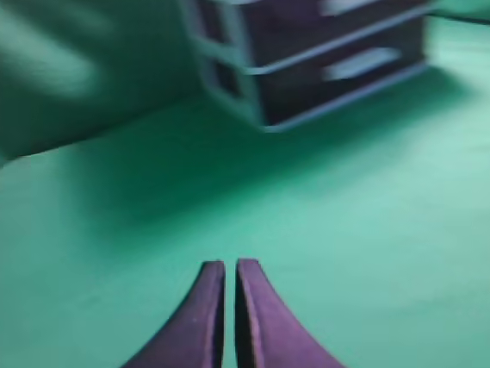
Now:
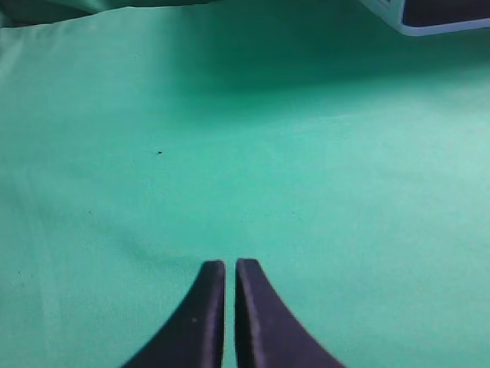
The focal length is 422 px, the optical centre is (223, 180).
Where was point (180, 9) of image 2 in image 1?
[77, 145]
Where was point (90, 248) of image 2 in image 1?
out of view
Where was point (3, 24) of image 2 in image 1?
out of view
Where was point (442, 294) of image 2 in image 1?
hidden
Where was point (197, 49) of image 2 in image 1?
[100, 185]
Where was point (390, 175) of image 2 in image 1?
hidden
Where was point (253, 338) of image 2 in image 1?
on the gripper
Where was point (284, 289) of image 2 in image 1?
out of view
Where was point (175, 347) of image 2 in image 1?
on the gripper
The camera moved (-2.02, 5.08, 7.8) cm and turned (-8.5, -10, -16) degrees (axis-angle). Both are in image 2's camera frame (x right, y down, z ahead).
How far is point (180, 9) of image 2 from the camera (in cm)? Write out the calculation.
In image 1: (77, 145)
Lens distortion: small
With the camera's turn undone = (77, 145) rotated by (8.5, 10, 16) degrees = (175, 55)
Parallax in y = 55 - 9 = 46 px
Pixels from centre = 55 - 180 = -125 px
Depth = (focal length * move down - pixels from centre * move ahead) / parallax = (422 * 5.08 - (-125) * 7.8) / 46 = (2143.76 - (-975)) / 46 = 3118.76 / 46 = 67.8 cm
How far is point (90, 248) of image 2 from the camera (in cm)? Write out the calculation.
In image 1: out of view, so can't triangulate
Depth by eye ~ 30.7 cm
